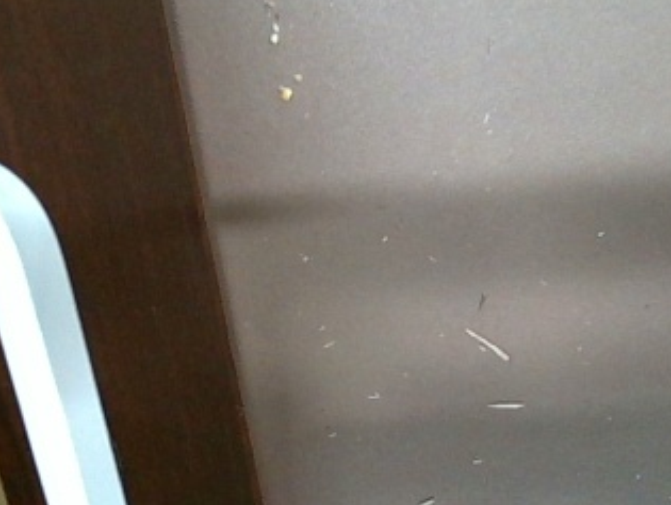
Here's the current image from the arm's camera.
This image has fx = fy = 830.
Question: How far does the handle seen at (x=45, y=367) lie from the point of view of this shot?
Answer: 12.3 centimetres

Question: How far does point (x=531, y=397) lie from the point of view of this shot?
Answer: 27.3 centimetres

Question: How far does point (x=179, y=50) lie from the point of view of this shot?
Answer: 26.8 centimetres

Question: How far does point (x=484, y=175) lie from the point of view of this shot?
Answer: 25.9 centimetres

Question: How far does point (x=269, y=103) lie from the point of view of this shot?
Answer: 26.6 centimetres

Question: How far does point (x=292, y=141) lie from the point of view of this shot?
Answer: 26.8 centimetres

